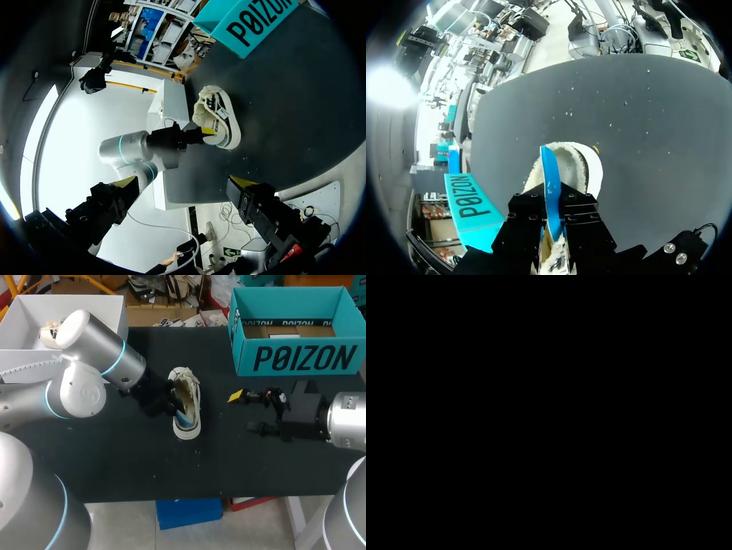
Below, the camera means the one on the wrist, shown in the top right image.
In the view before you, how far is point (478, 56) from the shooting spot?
7.941 ft

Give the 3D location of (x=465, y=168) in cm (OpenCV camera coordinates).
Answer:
(-95.4, 31.0, 106.2)

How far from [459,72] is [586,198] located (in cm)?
430.9

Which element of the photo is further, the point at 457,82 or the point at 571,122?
the point at 457,82

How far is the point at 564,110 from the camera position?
18.9cm

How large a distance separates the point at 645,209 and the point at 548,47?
1831 mm

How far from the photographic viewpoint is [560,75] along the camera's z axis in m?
0.200

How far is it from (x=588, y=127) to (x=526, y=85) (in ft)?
0.614

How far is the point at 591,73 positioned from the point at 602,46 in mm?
782

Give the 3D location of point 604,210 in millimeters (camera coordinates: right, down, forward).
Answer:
(70, 93, 132)

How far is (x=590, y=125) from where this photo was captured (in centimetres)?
15.9

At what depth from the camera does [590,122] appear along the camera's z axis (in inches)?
6.27

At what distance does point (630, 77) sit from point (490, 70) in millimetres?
3269

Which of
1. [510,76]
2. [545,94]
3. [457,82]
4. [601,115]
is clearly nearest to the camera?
[601,115]

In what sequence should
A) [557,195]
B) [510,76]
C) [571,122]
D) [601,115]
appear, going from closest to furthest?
[557,195] < [601,115] < [571,122] < [510,76]

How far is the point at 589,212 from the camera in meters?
0.070

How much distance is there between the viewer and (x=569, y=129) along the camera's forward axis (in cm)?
18.0

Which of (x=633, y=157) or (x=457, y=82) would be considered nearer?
(x=633, y=157)

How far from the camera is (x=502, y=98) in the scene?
334 millimetres

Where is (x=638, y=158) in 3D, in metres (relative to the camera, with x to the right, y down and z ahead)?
(0.102, 0.021, 0.115)

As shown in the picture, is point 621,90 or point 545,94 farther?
point 545,94

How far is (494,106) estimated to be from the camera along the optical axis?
0.367m

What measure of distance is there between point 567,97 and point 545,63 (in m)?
1.427
